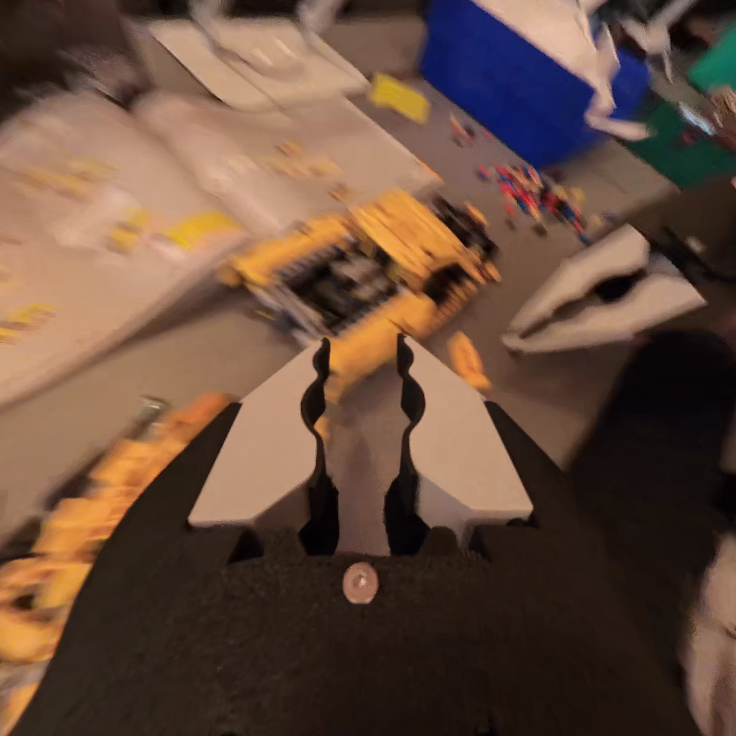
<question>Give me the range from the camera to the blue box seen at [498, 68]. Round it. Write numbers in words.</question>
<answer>forty-two centimetres</answer>
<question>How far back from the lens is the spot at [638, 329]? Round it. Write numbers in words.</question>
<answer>twenty centimetres</answer>
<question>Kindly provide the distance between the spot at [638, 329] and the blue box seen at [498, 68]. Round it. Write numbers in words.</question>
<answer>forty-four centimetres</answer>
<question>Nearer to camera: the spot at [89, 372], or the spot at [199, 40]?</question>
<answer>the spot at [89, 372]</answer>
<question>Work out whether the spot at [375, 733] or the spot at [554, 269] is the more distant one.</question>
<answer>the spot at [554, 269]</answer>
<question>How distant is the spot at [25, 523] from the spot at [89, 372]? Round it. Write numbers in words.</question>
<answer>eight centimetres</answer>
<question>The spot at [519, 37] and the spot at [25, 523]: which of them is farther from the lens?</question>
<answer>the spot at [519, 37]</answer>
